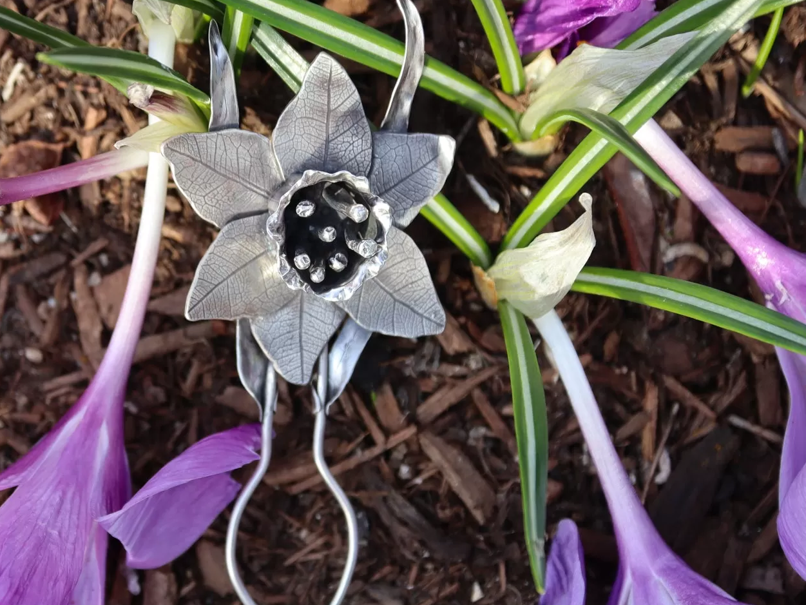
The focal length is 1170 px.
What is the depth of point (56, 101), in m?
0.20
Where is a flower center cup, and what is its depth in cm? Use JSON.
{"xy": [328, 234], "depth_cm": 17.0}
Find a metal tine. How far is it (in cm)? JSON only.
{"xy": [264, 394], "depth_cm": 18.9}
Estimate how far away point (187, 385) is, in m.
0.20
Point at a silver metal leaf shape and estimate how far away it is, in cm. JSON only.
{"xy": [325, 124], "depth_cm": 16.7}
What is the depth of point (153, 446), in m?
0.20
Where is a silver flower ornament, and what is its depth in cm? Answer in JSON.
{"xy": [314, 213], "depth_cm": 17.2}
